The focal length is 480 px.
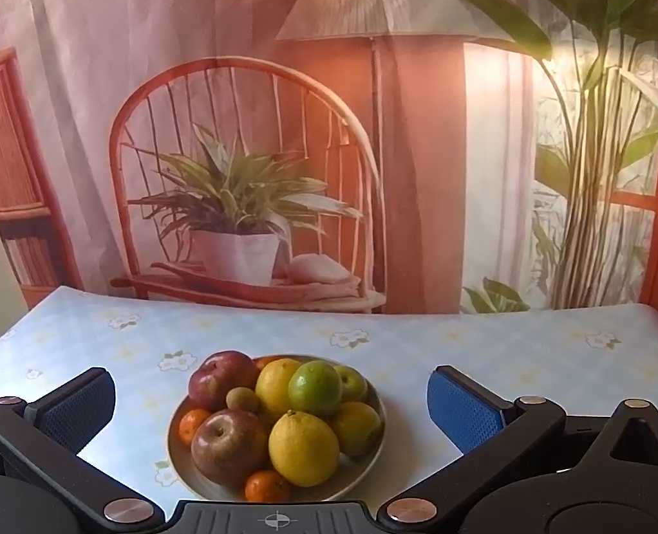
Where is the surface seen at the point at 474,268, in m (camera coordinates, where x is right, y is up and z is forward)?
(0.207, -0.003, 0.664)

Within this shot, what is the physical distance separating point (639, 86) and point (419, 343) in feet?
1.407

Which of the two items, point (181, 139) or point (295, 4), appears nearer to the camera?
point (295, 4)

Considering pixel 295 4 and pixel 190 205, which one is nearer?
pixel 295 4

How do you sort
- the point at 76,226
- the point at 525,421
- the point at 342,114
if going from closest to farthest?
the point at 525,421 → the point at 342,114 → the point at 76,226

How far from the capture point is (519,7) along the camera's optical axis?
0.475 m

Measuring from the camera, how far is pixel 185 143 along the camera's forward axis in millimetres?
635

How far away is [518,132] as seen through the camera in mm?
555

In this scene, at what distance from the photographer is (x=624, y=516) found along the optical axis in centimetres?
5.2

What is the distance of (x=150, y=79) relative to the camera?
59.2 cm

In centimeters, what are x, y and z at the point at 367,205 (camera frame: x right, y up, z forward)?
(5.1, 8.1, 63.6)

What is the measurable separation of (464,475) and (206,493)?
355mm

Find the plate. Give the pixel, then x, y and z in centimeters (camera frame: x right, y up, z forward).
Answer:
(360, 472), at (3.0, -17.1, 37.5)

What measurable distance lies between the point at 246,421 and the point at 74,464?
0.322 meters

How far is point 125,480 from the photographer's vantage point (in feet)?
1.256

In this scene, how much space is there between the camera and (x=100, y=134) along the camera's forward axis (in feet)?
2.134

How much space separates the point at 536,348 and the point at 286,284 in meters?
0.369

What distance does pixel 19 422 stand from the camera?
0.072 metres
